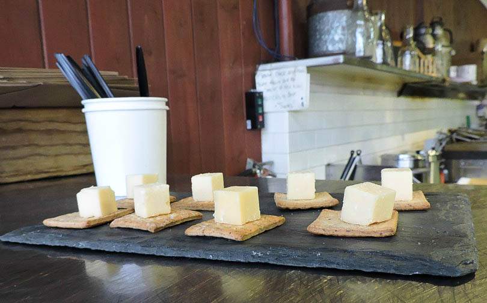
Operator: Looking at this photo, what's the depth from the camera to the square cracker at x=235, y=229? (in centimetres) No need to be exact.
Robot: 40 cm.
